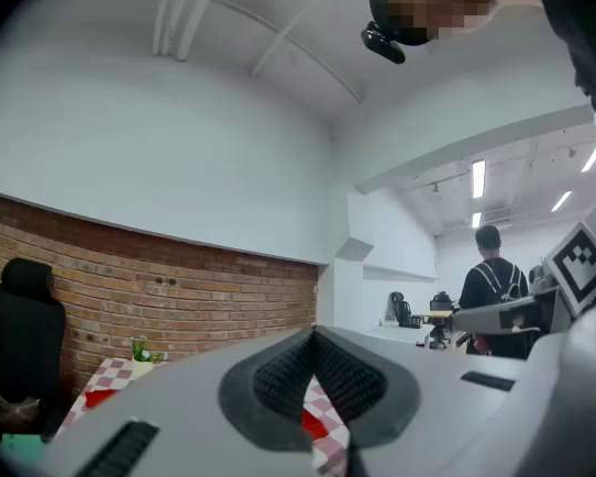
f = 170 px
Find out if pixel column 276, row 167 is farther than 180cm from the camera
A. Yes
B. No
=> B
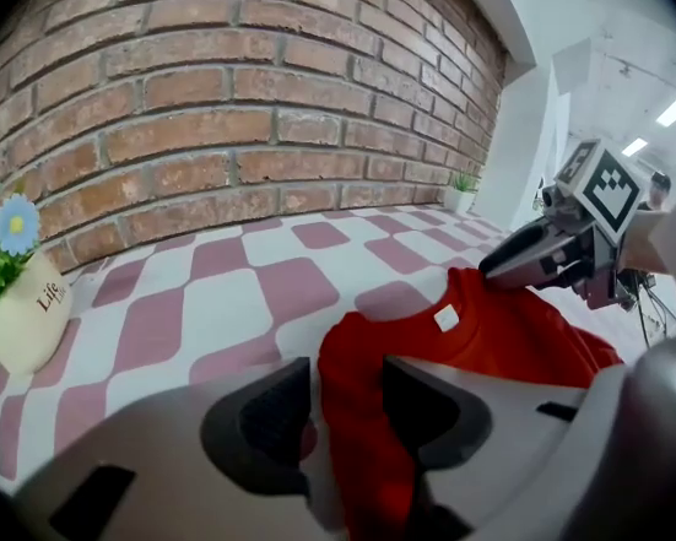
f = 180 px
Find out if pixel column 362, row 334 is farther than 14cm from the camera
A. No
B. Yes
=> A
